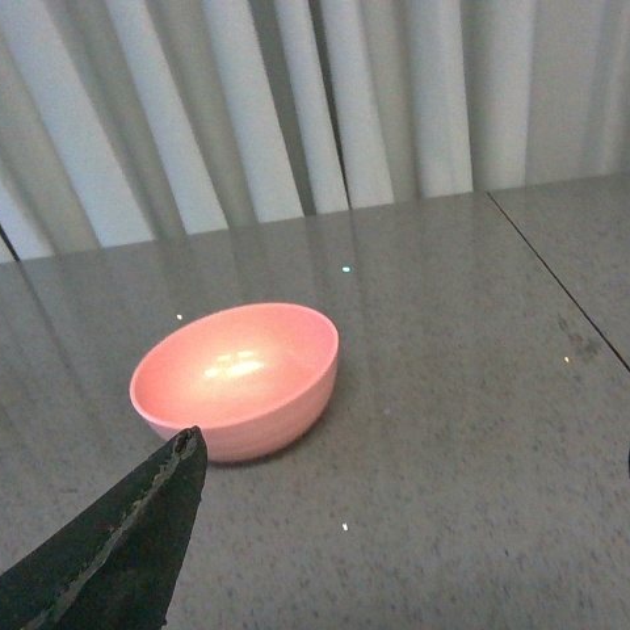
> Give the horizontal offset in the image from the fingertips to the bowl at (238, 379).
Left: 0.100 m.
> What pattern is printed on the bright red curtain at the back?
The curtain is pale grey or white and plain.
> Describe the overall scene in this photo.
A pink bowl sits on a speckled grey surface, with a pale pleated curtain hanging behind it. A dark gripper finger reaches in from the lower left, and a thin dark seam runs across the surface on the right.
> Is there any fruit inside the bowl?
No, it's empty.
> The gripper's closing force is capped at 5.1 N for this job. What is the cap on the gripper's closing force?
5.1 N
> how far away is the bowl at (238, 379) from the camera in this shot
About 0.396 m.
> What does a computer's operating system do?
It manages the hardware and lets other programs run on the computer.
